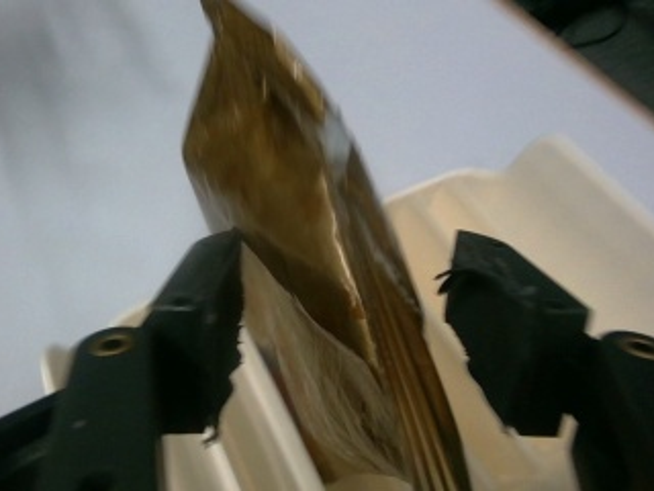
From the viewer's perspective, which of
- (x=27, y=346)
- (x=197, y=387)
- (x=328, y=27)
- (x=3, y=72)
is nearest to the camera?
(x=197, y=387)

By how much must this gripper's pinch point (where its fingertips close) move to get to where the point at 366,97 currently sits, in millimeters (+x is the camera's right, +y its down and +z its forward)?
(29, -124, 242)

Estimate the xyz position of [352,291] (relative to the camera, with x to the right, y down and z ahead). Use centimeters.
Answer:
(0.5, 0.8, 8.1)

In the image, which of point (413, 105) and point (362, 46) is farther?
point (362, 46)

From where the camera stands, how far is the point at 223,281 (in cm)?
8.0

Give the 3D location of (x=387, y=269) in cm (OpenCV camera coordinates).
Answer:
(1.1, 0.4, 8.4)

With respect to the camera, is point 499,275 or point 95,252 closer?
point 499,275

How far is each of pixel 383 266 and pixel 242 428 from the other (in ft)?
0.461

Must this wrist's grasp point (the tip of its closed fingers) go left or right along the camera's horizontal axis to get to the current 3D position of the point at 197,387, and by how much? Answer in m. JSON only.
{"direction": "left", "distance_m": 0.024}

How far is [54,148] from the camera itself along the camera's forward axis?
0.300 meters

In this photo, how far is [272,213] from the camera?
0.093 metres

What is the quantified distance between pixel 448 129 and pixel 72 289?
28.2cm

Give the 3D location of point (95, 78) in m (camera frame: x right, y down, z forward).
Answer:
(-0.183, -0.131, 0.338)

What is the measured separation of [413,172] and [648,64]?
160.4 cm

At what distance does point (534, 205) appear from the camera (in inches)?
9.30

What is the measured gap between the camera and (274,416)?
186 millimetres

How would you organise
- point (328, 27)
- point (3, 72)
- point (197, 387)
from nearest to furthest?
point (197, 387), point (3, 72), point (328, 27)

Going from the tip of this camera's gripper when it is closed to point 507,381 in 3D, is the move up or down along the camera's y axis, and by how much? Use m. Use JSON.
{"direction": "down", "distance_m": 0.017}

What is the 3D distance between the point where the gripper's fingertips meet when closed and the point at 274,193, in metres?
0.031

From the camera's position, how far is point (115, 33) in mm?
367

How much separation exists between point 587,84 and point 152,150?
0.360 metres

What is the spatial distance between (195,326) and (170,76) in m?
0.331

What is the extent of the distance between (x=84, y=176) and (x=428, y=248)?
22.8 centimetres

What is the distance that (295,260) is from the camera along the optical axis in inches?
3.57

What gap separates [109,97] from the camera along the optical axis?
330mm

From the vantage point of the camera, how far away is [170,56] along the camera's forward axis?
35.9 cm
